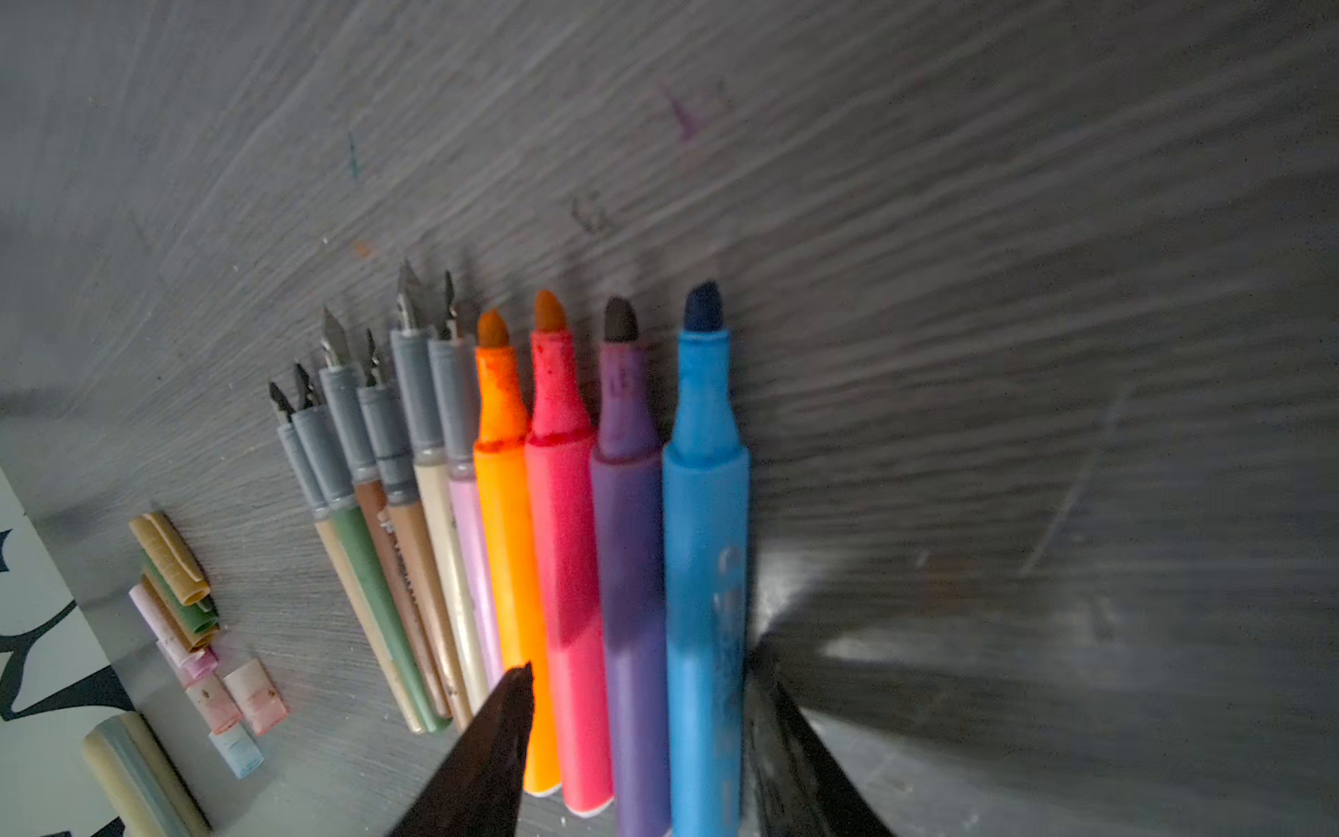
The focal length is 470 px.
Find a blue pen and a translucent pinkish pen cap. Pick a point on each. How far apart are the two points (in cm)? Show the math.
Blue pen: at (704, 451), depth ≈ 7.7 cm
Translucent pinkish pen cap: at (253, 690), depth ≈ 25.7 cm
Gap in the image plane ≈ 25.9 cm
Depth gap = 25.7 - 7.7 = 18.0 cm
Total distance = sqrt(gap in the image plane^2 + depth gap^2) = sqrt(25.9^2 + 18.0^2) = 31.5 cm
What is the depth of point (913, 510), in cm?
7.4
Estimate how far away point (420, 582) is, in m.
0.129
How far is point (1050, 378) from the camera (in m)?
0.062
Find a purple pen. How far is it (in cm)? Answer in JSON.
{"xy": [625, 457], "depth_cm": 8.4}
